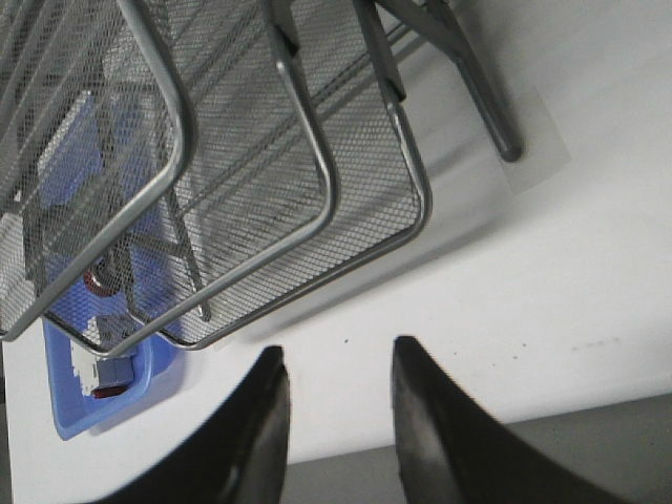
Q1. What distance separates the spot at pixel (540, 296) from the camera?
A1. 244 mm

Q2. Please tell me the depth of the spot at pixel (645, 321) as seen from the camera.
A2. 214 mm

Q3. please estimate depth for the spot at pixel (620, 194)
A3. 222 mm

Q4. Give the depth of the spot at pixel (639, 481) relative to the camera.
A4. 212 mm

Q5. Looking at this photo, is the spot at pixel (96, 310) or the spot at pixel (97, 44) farther from where the picture was taken?
A5. the spot at pixel (96, 310)

